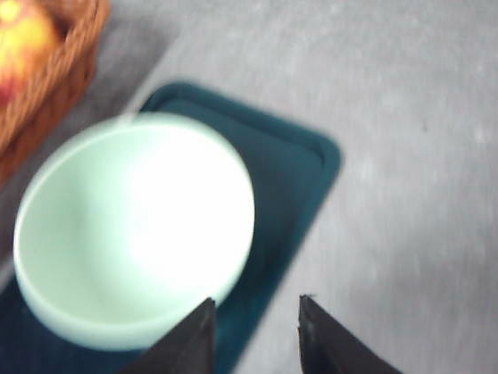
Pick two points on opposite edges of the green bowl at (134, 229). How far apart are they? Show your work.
Actual size ≈ 13.1 cm
Edges: (23, 295), (242, 161)
Size in the image = √((242 − 23)² + (295 − 161)²) = 257 px
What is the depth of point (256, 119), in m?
0.31
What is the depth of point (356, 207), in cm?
27.8
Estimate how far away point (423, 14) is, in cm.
34.1
